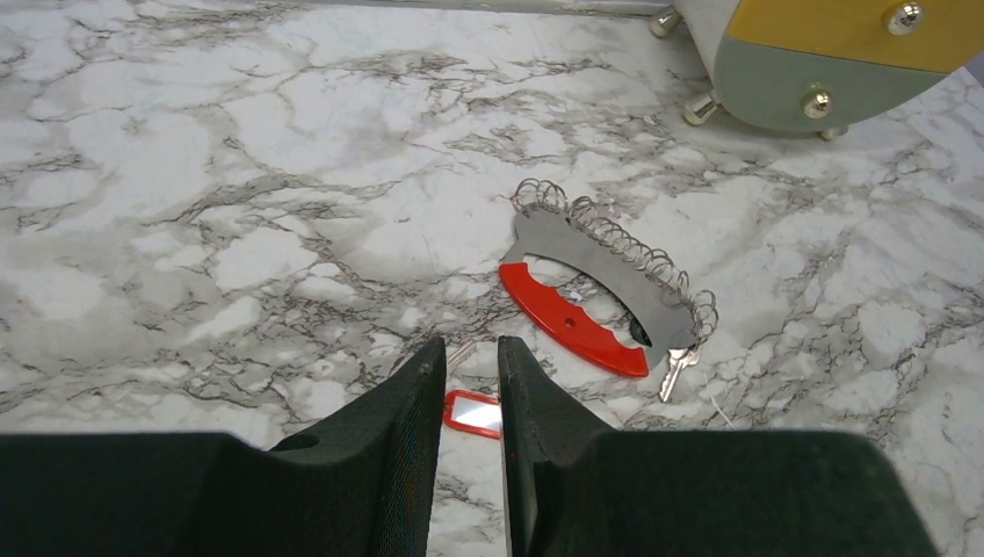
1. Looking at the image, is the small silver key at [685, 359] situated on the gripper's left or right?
Right.
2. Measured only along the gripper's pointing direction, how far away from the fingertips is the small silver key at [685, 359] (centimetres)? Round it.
~9 centimetres.
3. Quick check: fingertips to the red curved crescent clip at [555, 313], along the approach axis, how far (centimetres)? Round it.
~11 centimetres.
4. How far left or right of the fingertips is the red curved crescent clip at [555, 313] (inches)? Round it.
2 inches right.
